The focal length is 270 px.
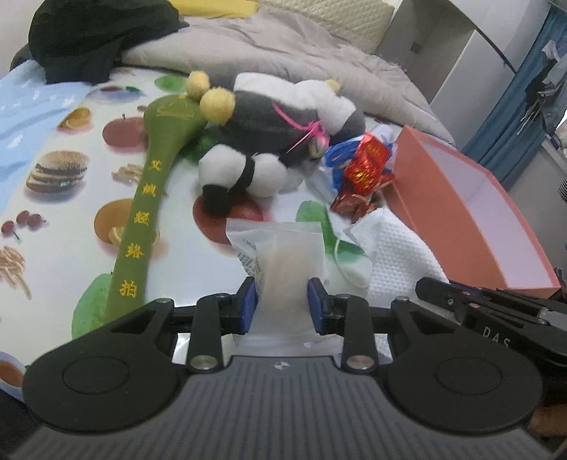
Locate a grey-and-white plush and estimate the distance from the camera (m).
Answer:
[284, 117], 0.335 m

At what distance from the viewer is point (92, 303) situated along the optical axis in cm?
18.5

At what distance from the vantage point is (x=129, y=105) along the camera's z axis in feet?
1.291

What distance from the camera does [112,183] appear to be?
0.280 m

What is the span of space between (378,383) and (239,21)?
128.7 cm

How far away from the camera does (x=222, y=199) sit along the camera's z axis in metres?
0.302

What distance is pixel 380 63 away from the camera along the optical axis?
119.0cm

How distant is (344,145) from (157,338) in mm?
374

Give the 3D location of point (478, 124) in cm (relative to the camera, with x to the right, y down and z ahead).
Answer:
(186.2, -93.2, 188.2)

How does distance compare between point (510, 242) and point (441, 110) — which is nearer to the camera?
point (510, 242)

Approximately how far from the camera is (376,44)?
1.673 meters

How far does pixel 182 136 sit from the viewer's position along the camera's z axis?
0.328m

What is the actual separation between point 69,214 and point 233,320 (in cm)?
26.4

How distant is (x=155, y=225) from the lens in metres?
0.266

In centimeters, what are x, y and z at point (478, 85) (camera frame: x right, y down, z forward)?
(163.4, -114.5, 154.3)

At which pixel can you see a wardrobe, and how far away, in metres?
(443, 53), 1.502 metres

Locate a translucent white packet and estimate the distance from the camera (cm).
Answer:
(284, 258), 14.6 cm

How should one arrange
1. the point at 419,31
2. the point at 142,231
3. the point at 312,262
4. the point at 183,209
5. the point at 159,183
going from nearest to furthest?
1. the point at 312,262
2. the point at 142,231
3. the point at 159,183
4. the point at 183,209
5. the point at 419,31

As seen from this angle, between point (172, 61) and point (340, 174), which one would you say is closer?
point (340, 174)

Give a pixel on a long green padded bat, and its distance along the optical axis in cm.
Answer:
(142, 212), 23.6 cm

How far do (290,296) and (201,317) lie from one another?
0.223 ft

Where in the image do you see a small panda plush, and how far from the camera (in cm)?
(245, 173), 30.1 cm
